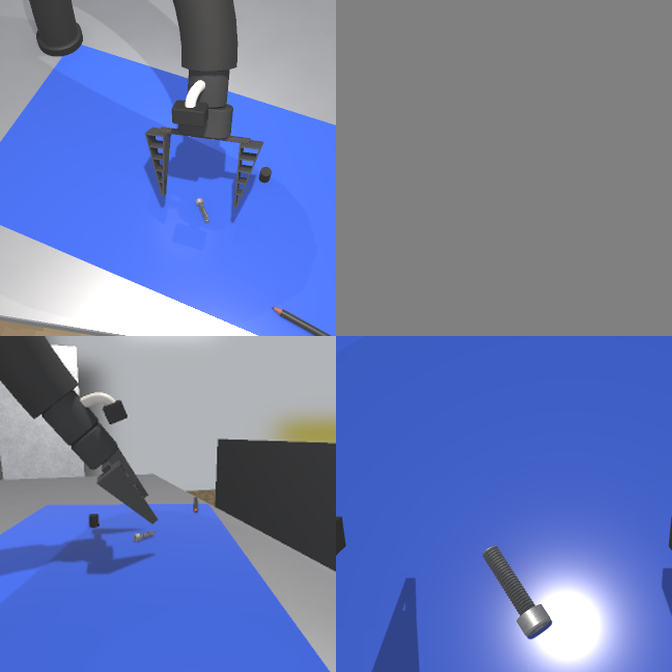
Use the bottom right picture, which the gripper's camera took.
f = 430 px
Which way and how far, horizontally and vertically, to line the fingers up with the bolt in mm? right: 2 mm; down: 37 mm
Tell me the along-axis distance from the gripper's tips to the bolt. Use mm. 27 mm
